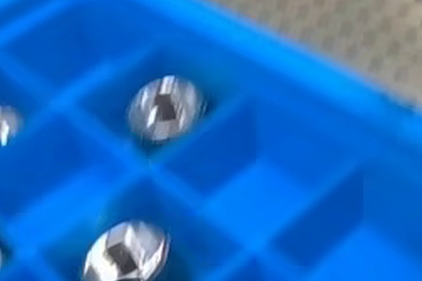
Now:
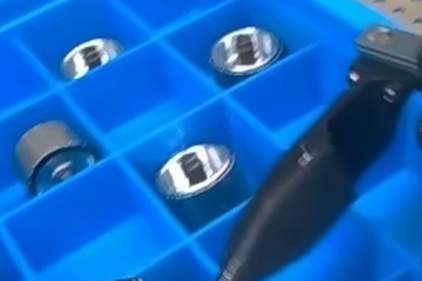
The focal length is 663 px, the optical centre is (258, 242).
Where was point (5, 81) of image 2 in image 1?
out of view
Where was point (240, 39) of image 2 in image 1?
[158, 95]
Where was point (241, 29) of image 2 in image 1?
[158, 80]
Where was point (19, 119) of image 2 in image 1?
out of view
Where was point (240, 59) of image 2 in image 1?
[159, 115]
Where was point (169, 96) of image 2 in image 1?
[84, 168]
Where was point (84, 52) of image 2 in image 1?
out of view
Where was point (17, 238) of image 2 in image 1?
out of view
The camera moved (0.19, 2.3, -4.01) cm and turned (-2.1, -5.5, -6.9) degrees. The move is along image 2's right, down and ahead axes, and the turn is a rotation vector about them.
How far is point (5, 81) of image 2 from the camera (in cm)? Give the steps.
Same point in image 1: out of view, so can't triangulate
Depth: about 32.8 cm
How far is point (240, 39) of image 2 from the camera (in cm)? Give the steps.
Same point in image 1: (158, 95)
Lens distortion: small
Corrected for the turn = (158, 95) rotated by (2.1, 5.5, 6.9) degrees = (241, 64)
Disparity in y = 64 - 39 = 25 px
Pixels from centre = 64 - 242 = -178 px
Depth = (focal length * move down - pixels from centre * move ahead) / disparity = (663 * 2.3 - (-178) * (-4.01)) / 25 = (1524.9 - 713.78) / 25 = 811.12 / 25 = 32.4 cm
